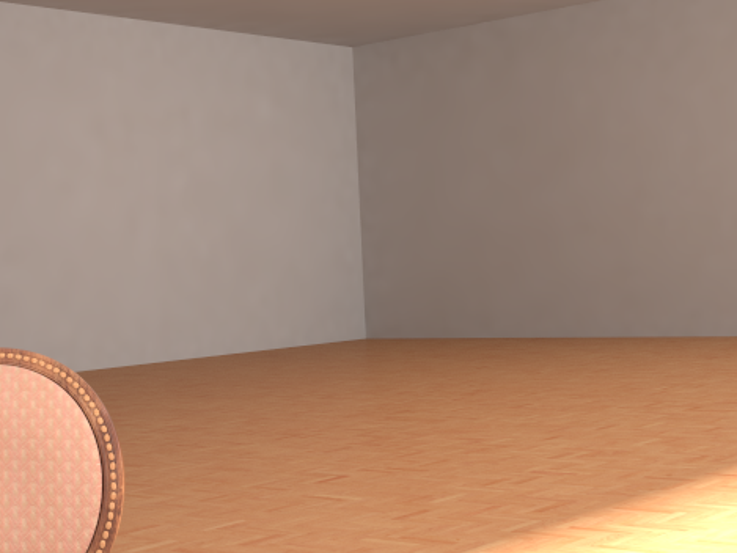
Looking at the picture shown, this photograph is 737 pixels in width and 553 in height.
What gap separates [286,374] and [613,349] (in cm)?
367

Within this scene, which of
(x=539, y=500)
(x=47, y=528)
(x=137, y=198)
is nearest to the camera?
(x=47, y=528)

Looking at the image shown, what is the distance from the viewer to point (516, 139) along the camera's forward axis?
1786cm

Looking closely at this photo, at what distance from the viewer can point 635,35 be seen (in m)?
16.9

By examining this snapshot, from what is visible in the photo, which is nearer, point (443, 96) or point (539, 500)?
point (539, 500)

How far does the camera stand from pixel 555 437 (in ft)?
26.1

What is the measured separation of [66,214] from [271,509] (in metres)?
9.85

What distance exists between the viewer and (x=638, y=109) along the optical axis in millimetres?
16870

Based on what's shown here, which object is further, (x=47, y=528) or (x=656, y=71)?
(x=656, y=71)

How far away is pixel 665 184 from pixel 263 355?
5.07m

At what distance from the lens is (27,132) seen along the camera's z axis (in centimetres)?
1477

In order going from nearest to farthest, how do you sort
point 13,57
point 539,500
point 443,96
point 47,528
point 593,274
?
point 47,528
point 539,500
point 13,57
point 593,274
point 443,96

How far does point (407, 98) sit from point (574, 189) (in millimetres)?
2765

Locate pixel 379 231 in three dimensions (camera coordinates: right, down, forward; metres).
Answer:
(0.14, -0.61, 19.19)

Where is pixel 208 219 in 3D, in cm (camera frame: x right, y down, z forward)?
(-196, -70, 1697)

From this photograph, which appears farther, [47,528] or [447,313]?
[447,313]

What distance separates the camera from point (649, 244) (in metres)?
16.8

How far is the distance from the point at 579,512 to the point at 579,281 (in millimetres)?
11932

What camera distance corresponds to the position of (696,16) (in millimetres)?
16407

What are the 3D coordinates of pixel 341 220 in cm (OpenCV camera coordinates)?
(-37, -75, 1906)

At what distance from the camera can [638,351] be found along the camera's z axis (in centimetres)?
1457

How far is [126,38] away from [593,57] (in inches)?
219

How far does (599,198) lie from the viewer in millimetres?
17197
